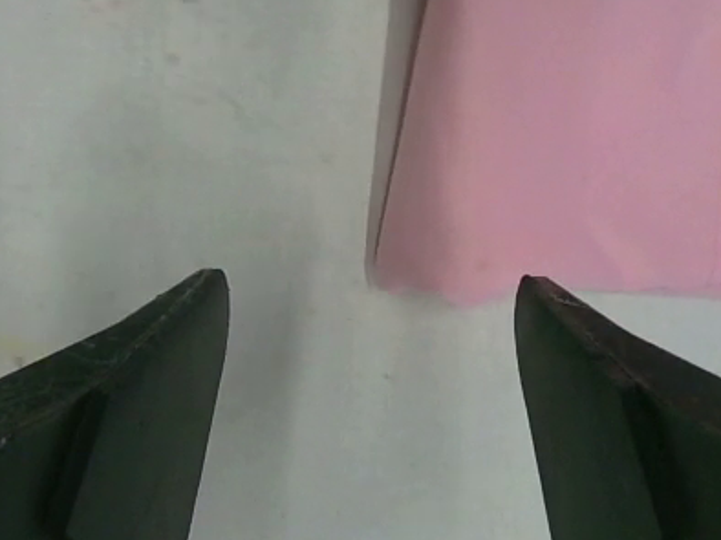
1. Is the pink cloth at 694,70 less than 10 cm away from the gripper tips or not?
no
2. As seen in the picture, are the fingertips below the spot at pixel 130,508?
no
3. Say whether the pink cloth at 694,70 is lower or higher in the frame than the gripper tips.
higher
